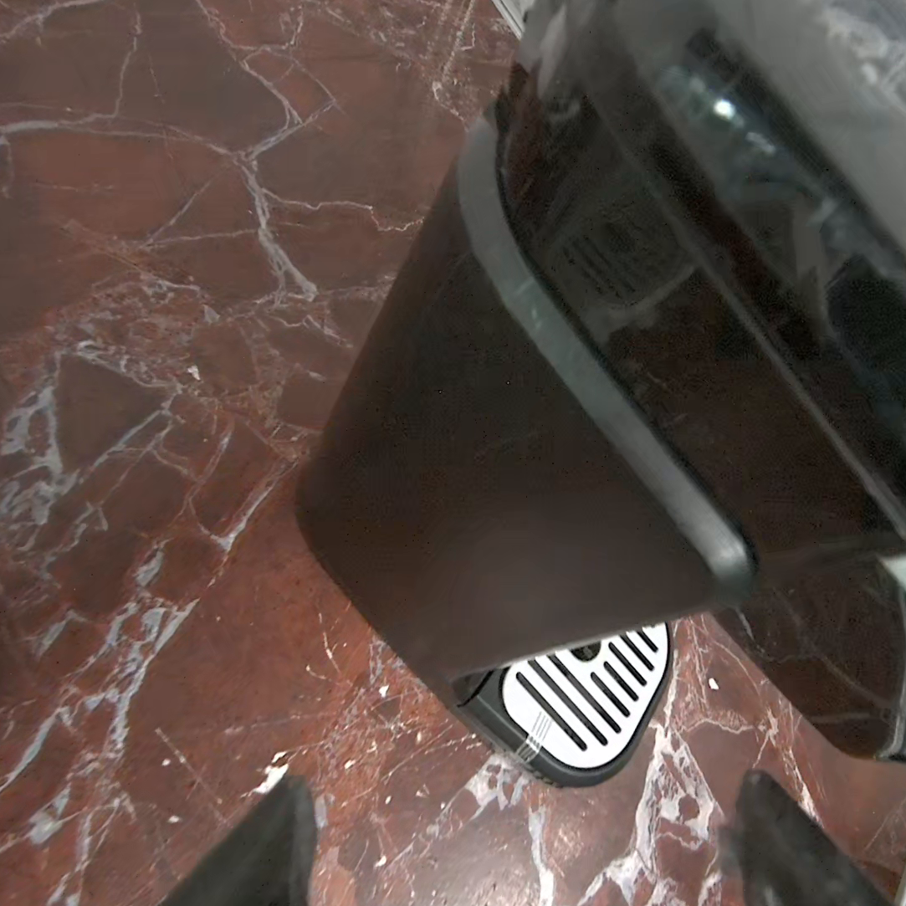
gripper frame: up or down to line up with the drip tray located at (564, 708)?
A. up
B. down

B

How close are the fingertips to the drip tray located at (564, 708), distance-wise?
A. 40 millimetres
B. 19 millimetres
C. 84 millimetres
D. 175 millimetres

D

